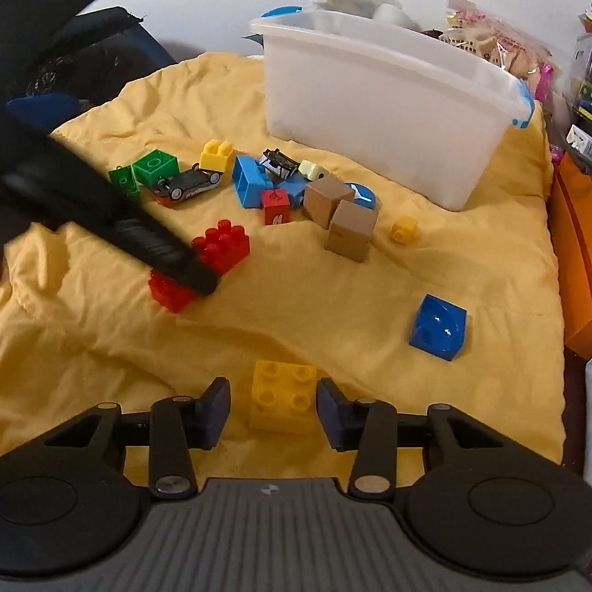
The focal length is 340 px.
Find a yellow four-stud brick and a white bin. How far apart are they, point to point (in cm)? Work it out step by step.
Yellow four-stud brick: at (282, 396), depth ~ 15.6 cm
White bin: at (370, 119), depth ~ 26.9 cm
Gap in the image plane ~ 23.0 cm
Depth gap = 26.9 - 15.6 = 11.3 cm
Distance = sqrt(gap in the image plane**2 + depth gap**2) = sqrt(23.0**2 + 11.3**2) = 25.6 cm
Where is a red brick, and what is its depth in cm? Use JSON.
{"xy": [224, 244], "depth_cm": 20.4}
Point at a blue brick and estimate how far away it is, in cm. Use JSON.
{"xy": [438, 326], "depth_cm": 19.0}
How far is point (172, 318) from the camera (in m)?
0.195
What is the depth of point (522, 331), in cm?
20.3
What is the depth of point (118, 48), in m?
0.773
